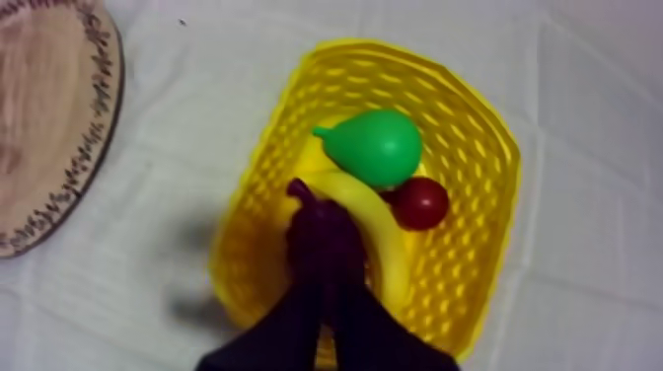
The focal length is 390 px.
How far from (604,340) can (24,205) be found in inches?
25.33

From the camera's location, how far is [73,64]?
0.292 m

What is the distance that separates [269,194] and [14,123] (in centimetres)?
27.8

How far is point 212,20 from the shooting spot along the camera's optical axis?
0.339 metres

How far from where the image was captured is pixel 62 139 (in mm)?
278

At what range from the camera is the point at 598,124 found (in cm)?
43.5

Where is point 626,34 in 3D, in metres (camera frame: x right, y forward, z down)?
(0.474, 0.473, -0.256)

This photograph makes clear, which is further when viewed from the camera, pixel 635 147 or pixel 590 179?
pixel 635 147

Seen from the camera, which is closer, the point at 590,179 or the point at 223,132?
the point at 223,132

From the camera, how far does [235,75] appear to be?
332mm

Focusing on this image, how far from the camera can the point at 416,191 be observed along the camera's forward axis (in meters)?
0.307

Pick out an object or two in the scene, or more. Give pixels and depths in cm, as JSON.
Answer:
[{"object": "banana", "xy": [385, 242], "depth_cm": 29.7}, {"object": "yellow basket", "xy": [492, 138], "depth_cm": 28.0}]

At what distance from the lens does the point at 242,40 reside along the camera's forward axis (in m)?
0.341

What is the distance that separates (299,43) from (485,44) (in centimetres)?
22.2

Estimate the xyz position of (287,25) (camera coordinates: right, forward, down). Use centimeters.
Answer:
(-5.4, 35.6, -16.1)

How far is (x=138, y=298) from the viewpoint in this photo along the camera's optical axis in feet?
0.894

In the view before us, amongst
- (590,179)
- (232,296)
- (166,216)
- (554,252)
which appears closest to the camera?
(232,296)

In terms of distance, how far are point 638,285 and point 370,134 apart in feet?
1.434
